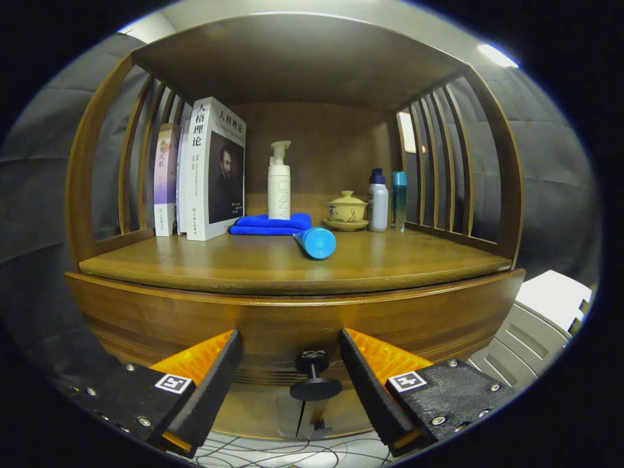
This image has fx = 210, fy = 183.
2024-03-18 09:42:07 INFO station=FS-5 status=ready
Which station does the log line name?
The log line names station FS-5.
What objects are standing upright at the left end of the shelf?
They are books.
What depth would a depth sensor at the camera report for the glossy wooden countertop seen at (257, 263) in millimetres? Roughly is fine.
186 millimeters
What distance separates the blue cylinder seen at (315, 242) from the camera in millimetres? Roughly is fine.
201 millimeters
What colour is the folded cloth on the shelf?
The folded cloth is bright blue.
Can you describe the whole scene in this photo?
A wide-angle view shows a wooden shelf with slatted sides, holding books, a folded cloth, several bottles and a lidded cup. A drawer front with a dark round knob is below the shelf, and two black and orange gripper fingers reach in from the bottom. Dark grey fabric hangs around the furniture, and cables lie on the floor.
